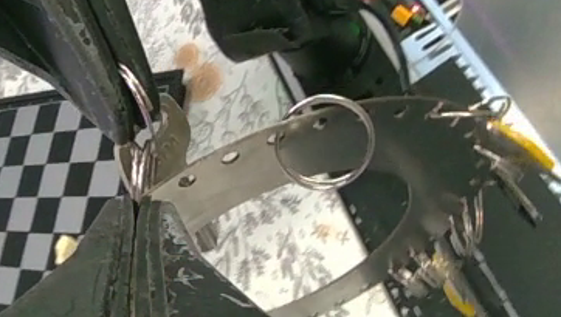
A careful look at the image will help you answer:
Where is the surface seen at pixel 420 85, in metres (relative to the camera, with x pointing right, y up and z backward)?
(0.099, 0.054, -0.512)

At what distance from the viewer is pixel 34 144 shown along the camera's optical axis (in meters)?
0.675

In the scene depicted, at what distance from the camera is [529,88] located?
47.6 cm

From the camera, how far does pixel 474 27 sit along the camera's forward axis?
51.0 cm

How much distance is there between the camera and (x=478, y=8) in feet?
1.687

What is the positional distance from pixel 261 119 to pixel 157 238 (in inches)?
18.16

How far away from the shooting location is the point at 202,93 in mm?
614

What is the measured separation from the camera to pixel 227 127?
0.587 metres

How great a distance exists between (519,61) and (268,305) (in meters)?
0.246

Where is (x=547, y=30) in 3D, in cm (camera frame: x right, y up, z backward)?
(17.6, 8.7, -48.4)

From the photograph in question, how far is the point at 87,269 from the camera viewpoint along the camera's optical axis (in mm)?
96

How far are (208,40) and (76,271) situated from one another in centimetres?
55.5

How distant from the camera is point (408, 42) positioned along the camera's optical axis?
531 millimetres

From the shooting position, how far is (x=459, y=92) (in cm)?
49.5

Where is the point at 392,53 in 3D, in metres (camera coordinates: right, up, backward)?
(0.082, 0.080, -0.526)
